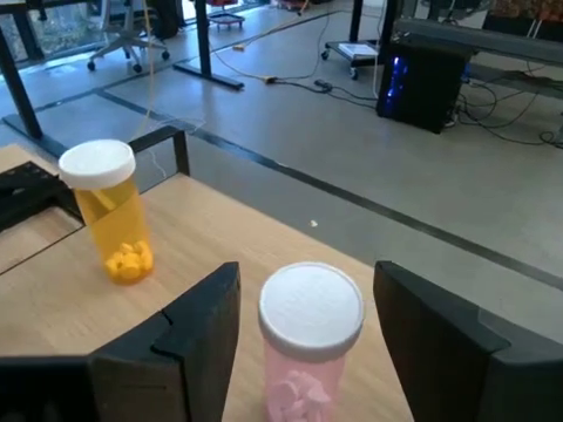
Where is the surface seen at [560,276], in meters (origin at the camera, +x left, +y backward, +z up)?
(-1.111, -1.511, -0.260)

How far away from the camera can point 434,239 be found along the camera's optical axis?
1645mm

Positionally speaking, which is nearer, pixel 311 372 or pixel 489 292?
pixel 311 372

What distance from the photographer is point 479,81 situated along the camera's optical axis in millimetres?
2556

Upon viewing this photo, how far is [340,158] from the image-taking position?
2129 millimetres

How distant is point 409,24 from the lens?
237.6 cm

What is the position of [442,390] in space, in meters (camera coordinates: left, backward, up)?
(-0.030, -0.071, -0.034)

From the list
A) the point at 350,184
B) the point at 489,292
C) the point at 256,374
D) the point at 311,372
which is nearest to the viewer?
the point at 311,372

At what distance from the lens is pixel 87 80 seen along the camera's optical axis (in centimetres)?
286.8

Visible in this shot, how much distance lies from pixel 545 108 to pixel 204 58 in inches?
98.40

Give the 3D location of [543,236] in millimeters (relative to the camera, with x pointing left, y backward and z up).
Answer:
(-1166, -1687, -112)

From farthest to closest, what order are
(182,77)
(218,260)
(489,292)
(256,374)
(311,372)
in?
(182,77) → (489,292) → (218,260) → (256,374) → (311,372)

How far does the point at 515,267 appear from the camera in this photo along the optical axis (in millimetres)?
1533

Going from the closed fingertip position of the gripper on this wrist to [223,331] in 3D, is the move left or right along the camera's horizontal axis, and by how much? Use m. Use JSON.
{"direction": "left", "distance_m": 0.022}

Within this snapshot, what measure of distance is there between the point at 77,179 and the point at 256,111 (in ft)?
8.238

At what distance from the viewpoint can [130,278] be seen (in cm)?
17.1

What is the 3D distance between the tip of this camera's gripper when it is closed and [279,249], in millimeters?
85

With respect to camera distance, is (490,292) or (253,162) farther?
(253,162)

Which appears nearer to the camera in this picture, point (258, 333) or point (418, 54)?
point (258, 333)

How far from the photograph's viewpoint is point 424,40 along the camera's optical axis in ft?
7.457

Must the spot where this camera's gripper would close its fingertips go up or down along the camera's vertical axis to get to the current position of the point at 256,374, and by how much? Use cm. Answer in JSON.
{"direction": "down", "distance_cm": 4.3}

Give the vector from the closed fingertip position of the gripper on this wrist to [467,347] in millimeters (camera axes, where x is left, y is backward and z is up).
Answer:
(-22, 46, -4)

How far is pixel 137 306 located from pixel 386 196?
180.7 centimetres

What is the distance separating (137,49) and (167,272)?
11.448 feet

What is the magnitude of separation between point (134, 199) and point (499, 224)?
190.2 centimetres

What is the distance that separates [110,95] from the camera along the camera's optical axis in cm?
267.4

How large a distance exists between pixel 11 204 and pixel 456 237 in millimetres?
1645
